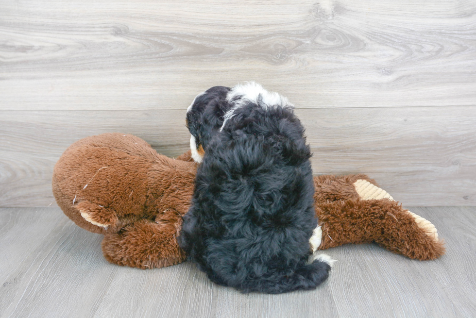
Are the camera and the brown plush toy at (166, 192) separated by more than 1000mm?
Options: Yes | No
No

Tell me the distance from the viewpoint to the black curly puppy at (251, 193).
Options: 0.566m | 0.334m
0.566m

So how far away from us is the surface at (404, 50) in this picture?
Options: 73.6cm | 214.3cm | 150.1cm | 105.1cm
73.6cm

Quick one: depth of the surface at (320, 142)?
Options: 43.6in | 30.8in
30.8in

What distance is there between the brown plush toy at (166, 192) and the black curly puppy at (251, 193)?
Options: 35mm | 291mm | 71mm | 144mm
144mm

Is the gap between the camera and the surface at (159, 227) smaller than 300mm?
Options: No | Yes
No

